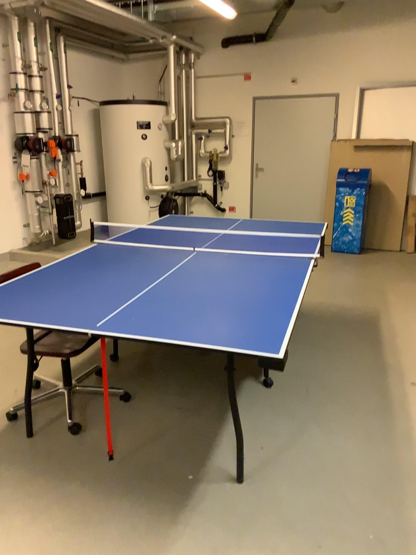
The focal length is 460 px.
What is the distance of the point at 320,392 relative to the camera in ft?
9.03

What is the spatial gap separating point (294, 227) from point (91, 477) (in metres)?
2.19

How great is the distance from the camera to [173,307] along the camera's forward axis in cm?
201

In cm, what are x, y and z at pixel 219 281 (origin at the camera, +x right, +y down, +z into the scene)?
(6, 5, 236)

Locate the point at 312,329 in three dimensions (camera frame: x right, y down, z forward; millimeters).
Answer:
(825, 457, 3619)

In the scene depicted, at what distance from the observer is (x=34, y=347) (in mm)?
2477

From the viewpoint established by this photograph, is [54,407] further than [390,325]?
No

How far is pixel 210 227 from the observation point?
309 centimetres

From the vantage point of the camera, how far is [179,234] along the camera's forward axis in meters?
3.11

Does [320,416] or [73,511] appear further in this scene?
[320,416]

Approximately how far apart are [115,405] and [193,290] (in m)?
0.88

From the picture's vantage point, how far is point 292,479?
2.06 m

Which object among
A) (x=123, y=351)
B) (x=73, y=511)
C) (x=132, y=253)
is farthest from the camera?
(x=123, y=351)

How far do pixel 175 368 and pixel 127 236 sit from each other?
0.96 metres

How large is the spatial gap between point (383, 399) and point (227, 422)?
3.09 ft

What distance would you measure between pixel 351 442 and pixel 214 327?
1.06 m

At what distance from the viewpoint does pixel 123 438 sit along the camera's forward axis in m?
2.34

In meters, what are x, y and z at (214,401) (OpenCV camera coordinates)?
(0.04, 0.76, 2.68)

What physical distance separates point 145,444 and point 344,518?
978 mm

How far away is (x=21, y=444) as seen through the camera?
7.62 feet

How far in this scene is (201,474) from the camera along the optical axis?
2090 millimetres

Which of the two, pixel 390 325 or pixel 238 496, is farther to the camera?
pixel 390 325

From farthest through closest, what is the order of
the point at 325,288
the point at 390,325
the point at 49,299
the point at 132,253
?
1. the point at 325,288
2. the point at 390,325
3. the point at 132,253
4. the point at 49,299
